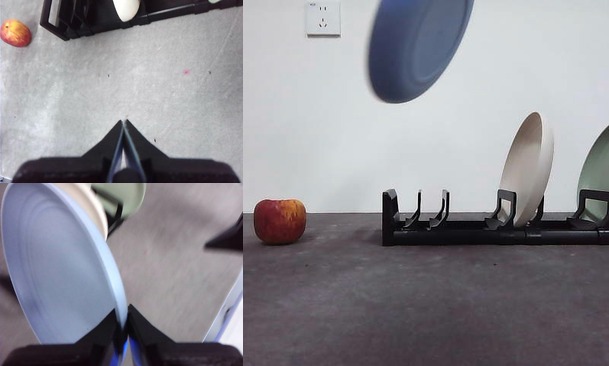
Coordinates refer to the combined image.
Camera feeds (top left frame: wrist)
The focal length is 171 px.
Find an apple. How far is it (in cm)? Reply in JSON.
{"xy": [15, 33], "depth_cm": 46.5}
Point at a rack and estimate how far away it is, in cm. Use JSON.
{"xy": [94, 19], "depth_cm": 41.9}
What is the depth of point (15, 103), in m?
0.496
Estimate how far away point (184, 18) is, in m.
0.336
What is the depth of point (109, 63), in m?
0.387
